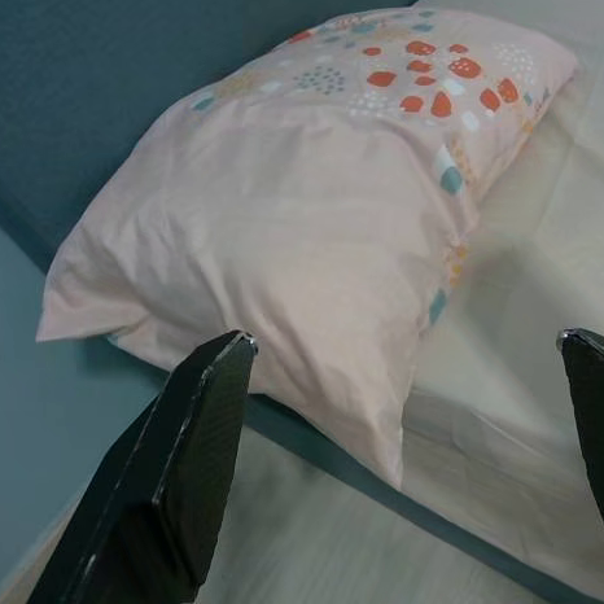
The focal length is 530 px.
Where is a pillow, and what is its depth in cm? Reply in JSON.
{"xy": [303, 202], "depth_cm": 46.1}
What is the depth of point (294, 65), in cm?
60.1
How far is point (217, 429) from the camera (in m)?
0.087
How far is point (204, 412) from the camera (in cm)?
8.1
